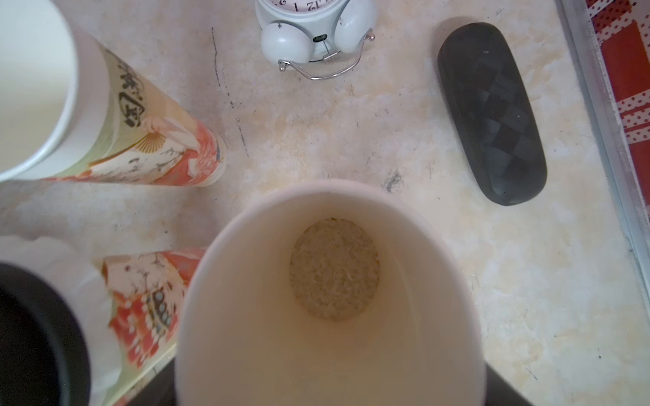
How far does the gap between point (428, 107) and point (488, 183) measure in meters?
0.09

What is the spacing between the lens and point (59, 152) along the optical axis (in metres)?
0.11

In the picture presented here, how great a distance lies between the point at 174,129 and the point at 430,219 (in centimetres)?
23.8

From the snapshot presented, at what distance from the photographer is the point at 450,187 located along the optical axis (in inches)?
10.27

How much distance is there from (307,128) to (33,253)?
218mm

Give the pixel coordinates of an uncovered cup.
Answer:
(329, 286)

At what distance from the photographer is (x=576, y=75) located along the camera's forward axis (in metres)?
0.26

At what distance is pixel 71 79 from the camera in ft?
0.35

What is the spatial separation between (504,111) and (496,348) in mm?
209

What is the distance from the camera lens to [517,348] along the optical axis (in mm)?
252

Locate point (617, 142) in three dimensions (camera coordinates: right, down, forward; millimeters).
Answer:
(319, -62, 280)

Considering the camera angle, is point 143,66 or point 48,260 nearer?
point 48,260

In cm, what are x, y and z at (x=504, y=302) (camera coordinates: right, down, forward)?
(17.5, 9.0, 25.4)

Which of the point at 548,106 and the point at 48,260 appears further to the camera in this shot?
the point at 548,106

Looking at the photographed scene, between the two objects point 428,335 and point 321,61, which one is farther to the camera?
point 321,61

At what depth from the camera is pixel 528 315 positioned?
252 mm

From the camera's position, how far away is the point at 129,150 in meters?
0.14

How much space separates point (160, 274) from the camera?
168 mm
